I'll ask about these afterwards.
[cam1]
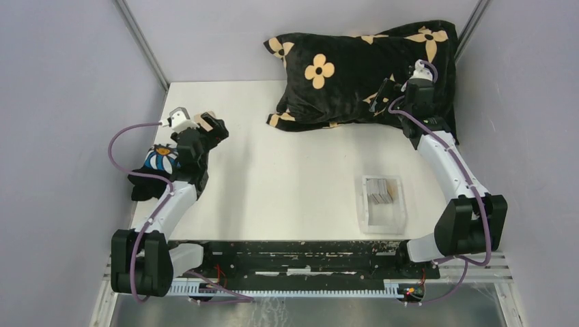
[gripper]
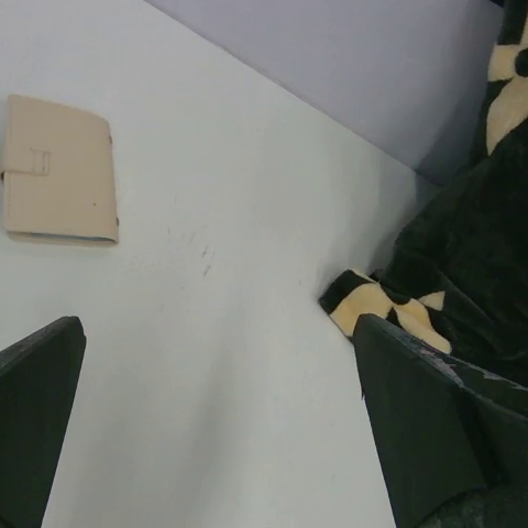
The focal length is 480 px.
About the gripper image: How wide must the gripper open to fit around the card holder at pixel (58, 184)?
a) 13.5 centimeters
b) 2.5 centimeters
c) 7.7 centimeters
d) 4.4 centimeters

c

